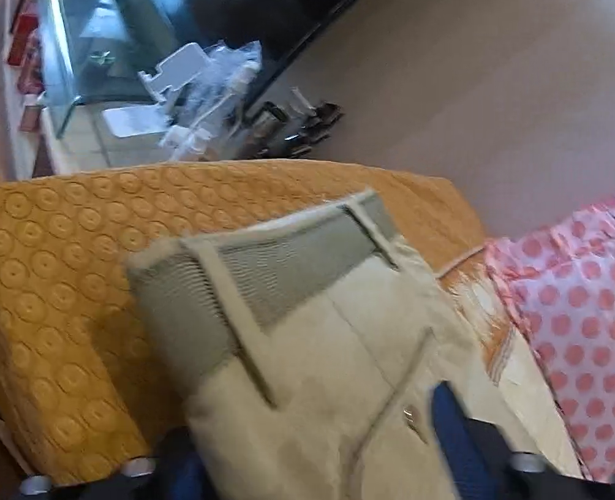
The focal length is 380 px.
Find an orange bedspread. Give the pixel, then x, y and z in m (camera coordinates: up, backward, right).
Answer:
(48, 294), at (-0.011, -0.099, -0.082)

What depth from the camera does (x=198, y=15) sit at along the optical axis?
639 mm

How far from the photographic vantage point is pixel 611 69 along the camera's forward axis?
41.5 centimetres

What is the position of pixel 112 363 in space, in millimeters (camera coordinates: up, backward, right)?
(-33, -103, -61)

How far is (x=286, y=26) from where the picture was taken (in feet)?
1.795

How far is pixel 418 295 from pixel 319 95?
598 mm

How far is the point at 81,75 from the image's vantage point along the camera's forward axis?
556 mm

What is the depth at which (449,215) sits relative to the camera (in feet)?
1.417

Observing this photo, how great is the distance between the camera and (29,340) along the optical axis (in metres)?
0.088

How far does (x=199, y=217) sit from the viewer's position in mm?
161

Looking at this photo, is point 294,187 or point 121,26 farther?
point 121,26

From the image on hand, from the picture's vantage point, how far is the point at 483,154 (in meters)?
0.569

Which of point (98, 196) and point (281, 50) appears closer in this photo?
point (98, 196)

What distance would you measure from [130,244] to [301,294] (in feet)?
0.238

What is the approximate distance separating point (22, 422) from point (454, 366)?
0.755ft

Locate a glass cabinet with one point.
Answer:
(103, 37)

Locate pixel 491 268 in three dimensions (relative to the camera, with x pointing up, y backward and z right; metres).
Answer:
(-0.020, -0.442, 0.234)

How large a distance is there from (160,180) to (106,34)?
2.719ft
